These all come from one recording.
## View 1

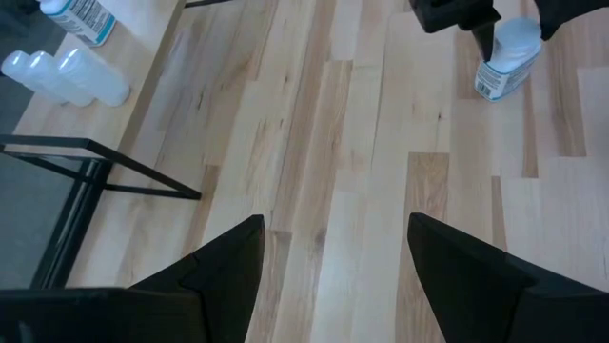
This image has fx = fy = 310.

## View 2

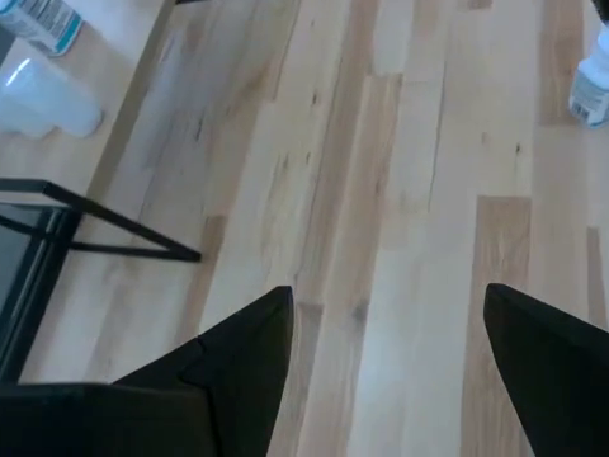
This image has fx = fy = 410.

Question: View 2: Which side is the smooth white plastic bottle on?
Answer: left

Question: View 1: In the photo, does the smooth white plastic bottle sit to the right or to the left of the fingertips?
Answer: left

